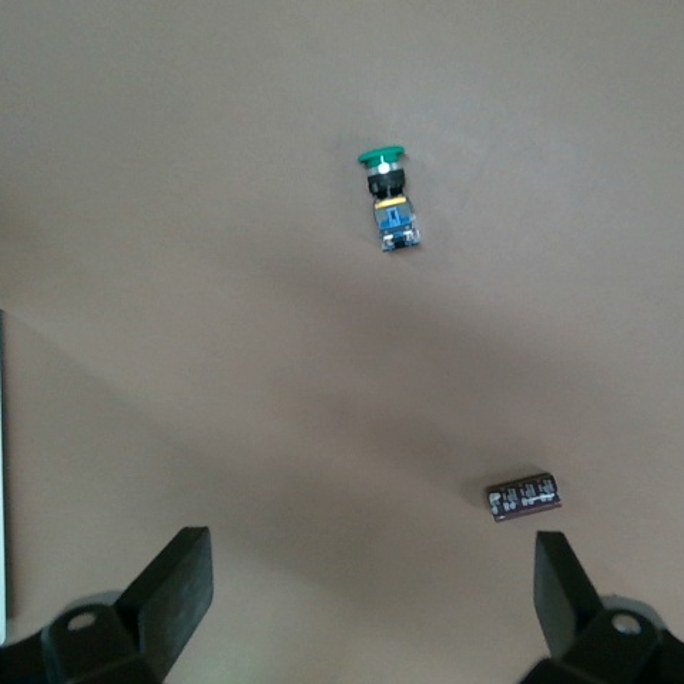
If you measured the small black rectangular component with a tape, what would you get along its longest side?
A. 0.06 m
B. 0.03 m

A

Set the gripper width for the small black rectangular component: how wide is it?
A. 0.03 m
B. 0.06 m

A

What is the distance between the camera and the small black rectangular component?
A. 0.49 m
B. 1.04 m

A

How far away does the green cap sit from the point where this was shot?
A. 0.43 m
B. 1.49 m
C. 2.78 m
D. 0.80 m

A

